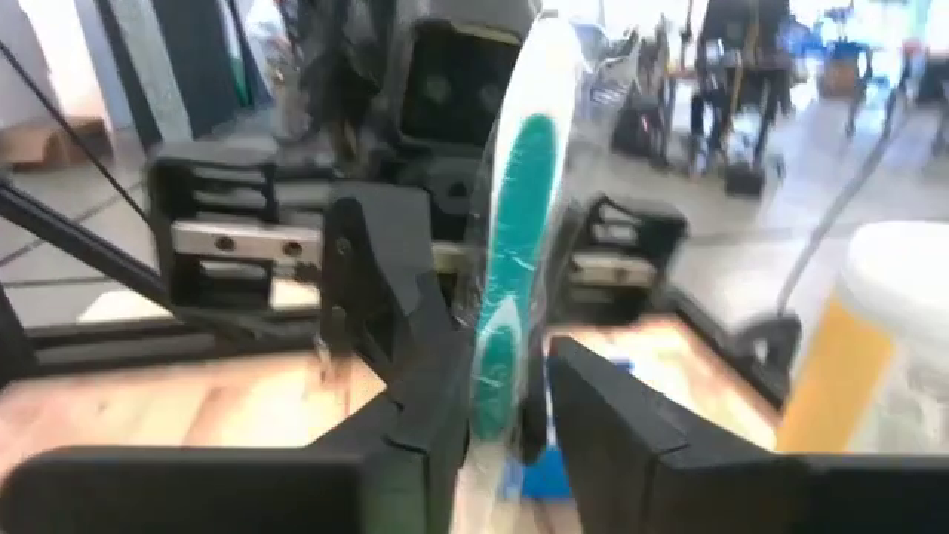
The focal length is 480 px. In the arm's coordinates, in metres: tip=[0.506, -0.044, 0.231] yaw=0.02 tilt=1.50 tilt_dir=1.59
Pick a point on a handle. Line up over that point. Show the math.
Handle: pixel (500, 349)
Where the gripper would land: (516, 350)
Error right in the picture ≈ -0.004 m
Error up in the picture ≈ -0.007 m
Picture right, in the arm's axes = (cos(yaw), sin(yaw)) = (cos(0.02), sin(0.02)) = (1.000, 0.020)
Picture up, in the arm's axes = (-sin(yaw), cos(yaw)) = (-0.020, 1.000)
Move = error right * picture right + error up * picture up = -0.004 * (1.000, 0.020) + (-0.007) * (-0.020, 1.000) = (-0.004, -0.007) m
Goal = tip + move = (0.506, -0.044) + (-0.004, -0.007) = (0.502, -0.051) m
Distance to move = sqrt((-0.004)^2 + (-0.007)^2) = 0.008 m
Already lined up (within 0.02 m)? 0.008 < 0.02, so yes
